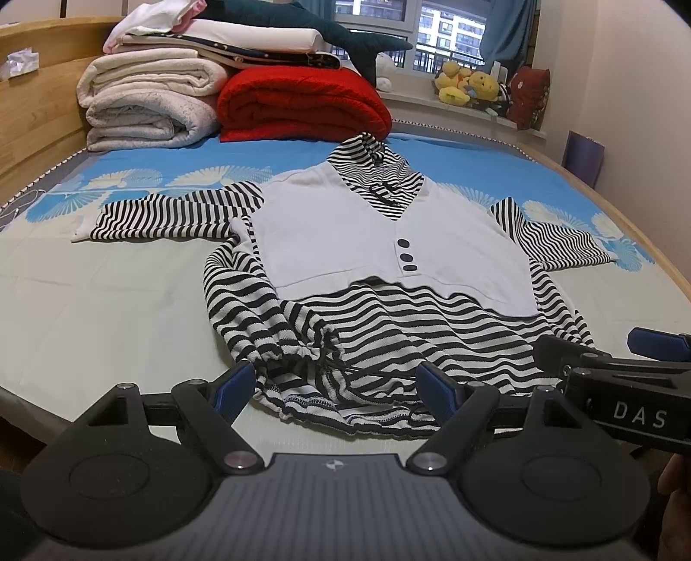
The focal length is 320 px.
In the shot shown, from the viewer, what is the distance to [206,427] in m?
0.070

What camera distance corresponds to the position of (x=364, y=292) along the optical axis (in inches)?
15.19

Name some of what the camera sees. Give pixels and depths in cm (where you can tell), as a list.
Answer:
- wooden headboard (26, 129)
- red quilt (302, 103): 87.8 cm

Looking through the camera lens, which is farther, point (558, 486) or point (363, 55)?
point (363, 55)

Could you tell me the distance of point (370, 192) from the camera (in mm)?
661

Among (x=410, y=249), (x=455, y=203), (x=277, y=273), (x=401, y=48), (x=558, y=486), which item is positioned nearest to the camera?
(x=558, y=486)

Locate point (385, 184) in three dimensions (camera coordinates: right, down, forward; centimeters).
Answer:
(10.5, -23.6, 69.6)

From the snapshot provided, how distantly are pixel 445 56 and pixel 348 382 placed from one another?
245.0 centimetres

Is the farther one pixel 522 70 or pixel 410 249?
pixel 522 70

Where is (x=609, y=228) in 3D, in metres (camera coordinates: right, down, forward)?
(0.861, -0.193, 0.737)

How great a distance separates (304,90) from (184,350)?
854 millimetres

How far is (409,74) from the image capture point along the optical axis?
178.8 centimetres

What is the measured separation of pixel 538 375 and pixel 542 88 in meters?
1.631

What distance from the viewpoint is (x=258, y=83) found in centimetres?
81.6

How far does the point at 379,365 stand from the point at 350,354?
3.1cm

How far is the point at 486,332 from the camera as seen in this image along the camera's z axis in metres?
0.358

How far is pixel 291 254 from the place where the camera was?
45.9cm

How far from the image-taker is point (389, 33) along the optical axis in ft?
5.617
